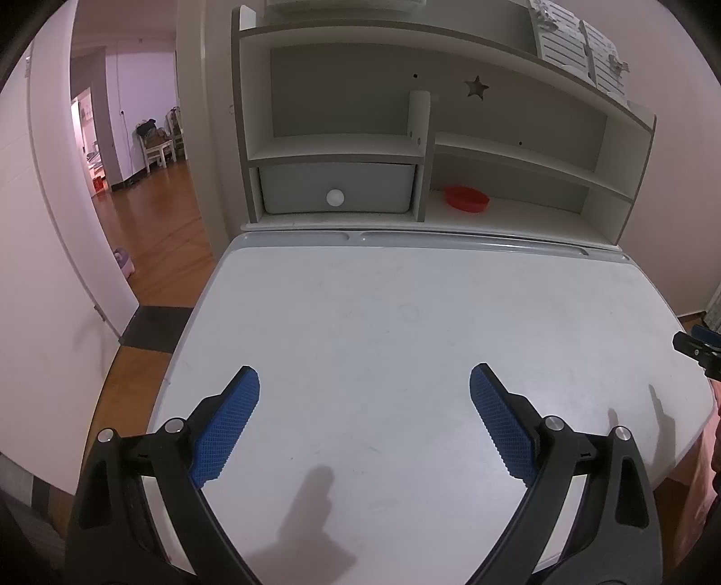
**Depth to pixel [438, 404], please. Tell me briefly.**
The scene depth at pixel [438, 404] is 197mm.

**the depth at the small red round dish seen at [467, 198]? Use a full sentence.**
The small red round dish seen at [467, 198] lies at roughly 456mm from the camera.

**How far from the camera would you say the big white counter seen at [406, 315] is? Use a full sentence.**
From the look of it, the big white counter seen at [406, 315] is 266mm from the camera.

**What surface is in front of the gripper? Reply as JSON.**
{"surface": "desk or table top", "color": "white"}

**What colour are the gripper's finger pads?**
The gripper's finger pads are blue.

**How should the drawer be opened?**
Grip the knob and pull gently.

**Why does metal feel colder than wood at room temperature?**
Metal conducts heat away from your skin faster than wood does.

